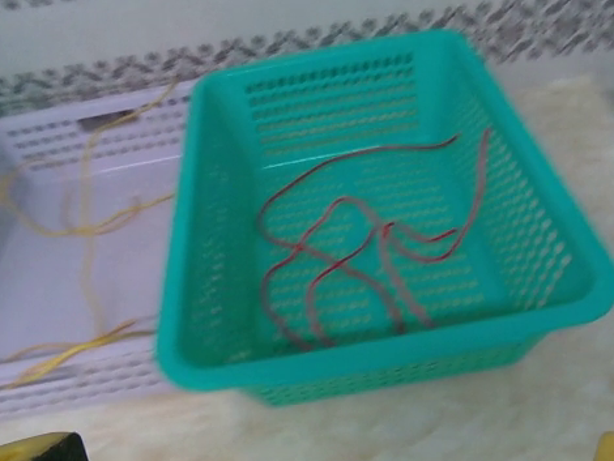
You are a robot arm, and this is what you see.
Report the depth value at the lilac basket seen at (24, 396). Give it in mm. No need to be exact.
364 mm

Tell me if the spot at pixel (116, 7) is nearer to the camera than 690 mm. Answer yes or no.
yes

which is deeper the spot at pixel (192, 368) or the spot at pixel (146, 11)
the spot at pixel (146, 11)

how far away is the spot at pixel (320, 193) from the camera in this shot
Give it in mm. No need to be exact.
515 mm

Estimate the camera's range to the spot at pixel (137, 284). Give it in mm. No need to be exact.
473 mm

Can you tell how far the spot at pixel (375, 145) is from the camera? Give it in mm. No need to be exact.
551 mm

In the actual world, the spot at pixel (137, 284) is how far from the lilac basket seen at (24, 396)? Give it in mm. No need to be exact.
136 mm

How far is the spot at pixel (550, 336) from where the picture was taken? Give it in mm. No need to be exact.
362 mm

